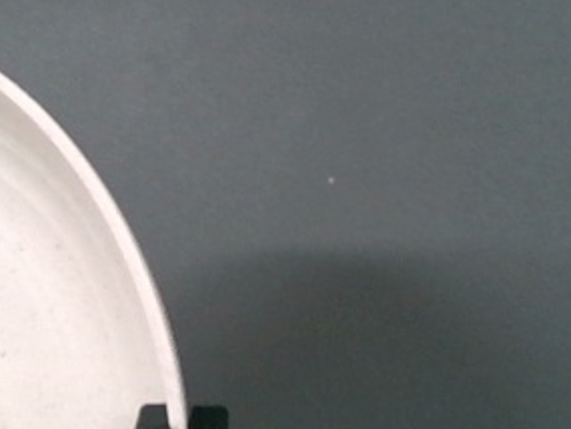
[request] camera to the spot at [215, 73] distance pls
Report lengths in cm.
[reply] 34.5
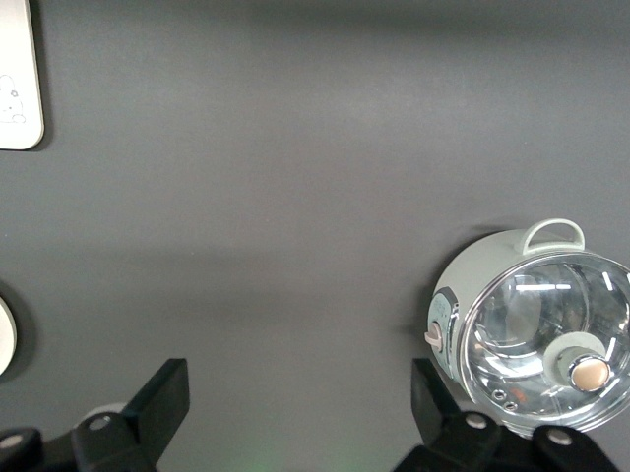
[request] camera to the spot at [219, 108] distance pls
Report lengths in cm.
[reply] 52.3
